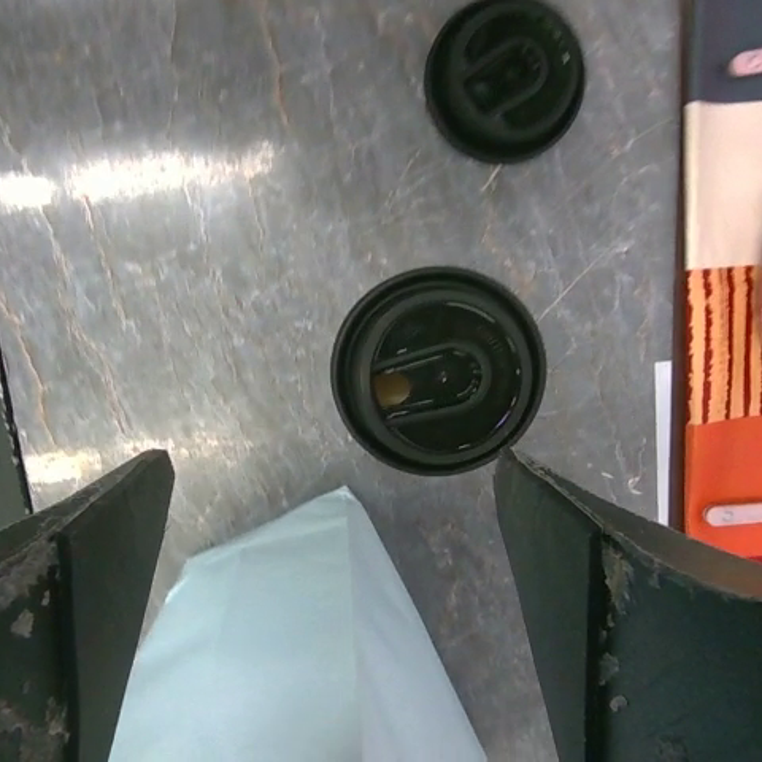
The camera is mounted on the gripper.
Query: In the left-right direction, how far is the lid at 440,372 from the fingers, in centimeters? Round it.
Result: 4 cm to the right, approximately.
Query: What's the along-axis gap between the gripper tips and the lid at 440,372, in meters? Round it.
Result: Around 0.08 m to go.
